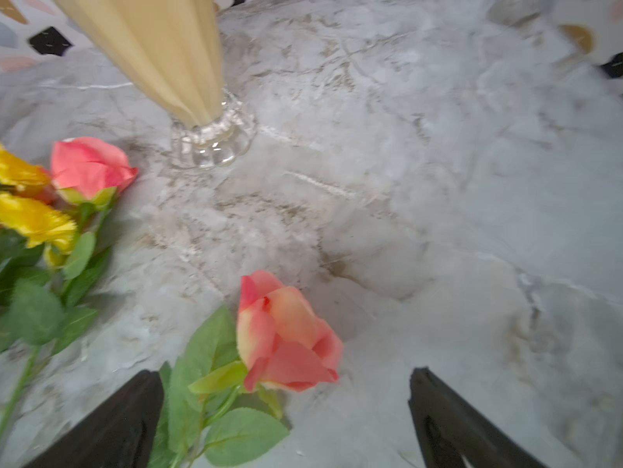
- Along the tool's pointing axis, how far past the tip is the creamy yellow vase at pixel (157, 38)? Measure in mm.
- Approximately 130mm.
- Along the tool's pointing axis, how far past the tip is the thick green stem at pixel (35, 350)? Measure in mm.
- Approximately 89mm.
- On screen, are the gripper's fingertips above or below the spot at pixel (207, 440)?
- Above.
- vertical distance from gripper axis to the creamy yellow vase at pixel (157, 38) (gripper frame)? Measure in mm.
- Up 115mm.
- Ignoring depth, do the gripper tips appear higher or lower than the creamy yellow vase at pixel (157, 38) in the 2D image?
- Lower.
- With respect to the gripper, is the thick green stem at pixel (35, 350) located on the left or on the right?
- Left.
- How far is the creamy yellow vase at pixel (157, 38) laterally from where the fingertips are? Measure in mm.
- Left 80mm.
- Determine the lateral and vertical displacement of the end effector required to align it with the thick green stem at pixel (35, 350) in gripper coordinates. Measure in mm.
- Left 208mm, then down 90mm.
